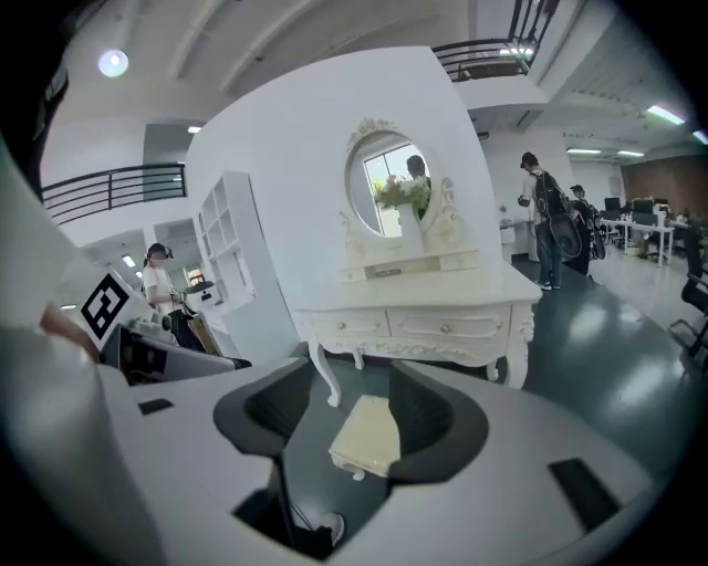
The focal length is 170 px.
[request] Need the farther of the surface at x=396, y=308 and the surface at x=243, y=240 from the camera.
[reply] The surface at x=243, y=240
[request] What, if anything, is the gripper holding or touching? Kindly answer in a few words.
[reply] Nothing; it is empty.
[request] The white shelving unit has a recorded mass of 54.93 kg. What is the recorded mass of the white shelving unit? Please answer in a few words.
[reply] 54.93 kg
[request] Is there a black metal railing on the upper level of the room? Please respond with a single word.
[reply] Yes
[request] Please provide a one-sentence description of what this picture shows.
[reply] A fisheye view from a gripper shows an ornate white piece of furniture with drawers and a mirror against a white partition, with several people and an office area in the background.
[request] In three-dimensional space, how far apart are the table located at x=419, y=297 and the surface at x=456, y=163?
[reply] 651 mm
[request] distance from camera to the surface at x=241, y=320?
[reply] 1194 mm
[request] How far from the camera would you say the table located at x=419, y=297 is?
[reply] 528 mm
